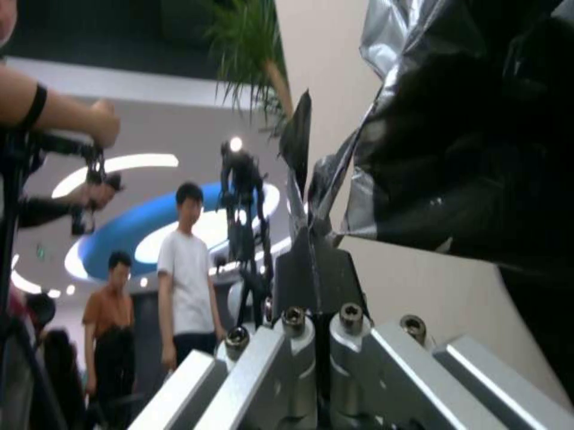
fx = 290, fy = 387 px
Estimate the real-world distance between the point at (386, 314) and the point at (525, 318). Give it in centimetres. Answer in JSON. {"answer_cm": 19.8}
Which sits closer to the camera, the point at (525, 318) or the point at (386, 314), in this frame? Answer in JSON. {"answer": "point at (525, 318)"}
